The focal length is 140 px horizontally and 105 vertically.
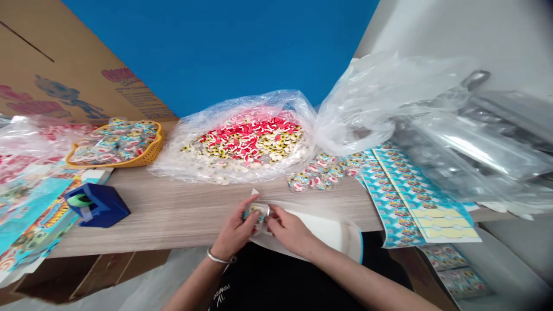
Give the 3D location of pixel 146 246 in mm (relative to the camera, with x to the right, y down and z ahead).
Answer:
(-306, 296, 326)

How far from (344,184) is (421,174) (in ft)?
0.815

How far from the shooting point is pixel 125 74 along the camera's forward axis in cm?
41.3

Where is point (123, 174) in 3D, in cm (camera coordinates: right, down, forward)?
(-50.3, 8.4, 45.2)

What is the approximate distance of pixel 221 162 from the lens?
0.453 m

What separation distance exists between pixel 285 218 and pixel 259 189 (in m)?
0.152

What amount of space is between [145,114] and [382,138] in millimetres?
927

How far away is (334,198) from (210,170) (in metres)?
0.396

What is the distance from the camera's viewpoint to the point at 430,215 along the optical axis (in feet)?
1.154

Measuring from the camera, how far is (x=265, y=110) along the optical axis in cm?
45.9

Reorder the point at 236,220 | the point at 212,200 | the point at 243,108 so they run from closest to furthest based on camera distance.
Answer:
1. the point at 236,220
2. the point at 212,200
3. the point at 243,108

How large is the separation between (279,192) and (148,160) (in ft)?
1.450

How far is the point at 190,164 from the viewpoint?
451 millimetres

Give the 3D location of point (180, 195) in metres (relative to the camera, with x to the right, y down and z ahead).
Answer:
(-0.280, 0.164, 0.409)

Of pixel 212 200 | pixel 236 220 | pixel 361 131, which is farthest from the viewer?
pixel 361 131

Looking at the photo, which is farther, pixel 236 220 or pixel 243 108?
pixel 243 108

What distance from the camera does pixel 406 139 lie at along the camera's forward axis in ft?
1.470

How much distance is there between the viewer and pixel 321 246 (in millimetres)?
235

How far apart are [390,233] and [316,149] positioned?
334 millimetres

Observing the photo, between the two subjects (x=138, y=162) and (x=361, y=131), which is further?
(x=361, y=131)

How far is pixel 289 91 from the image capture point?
0.413m

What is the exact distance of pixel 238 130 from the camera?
493mm
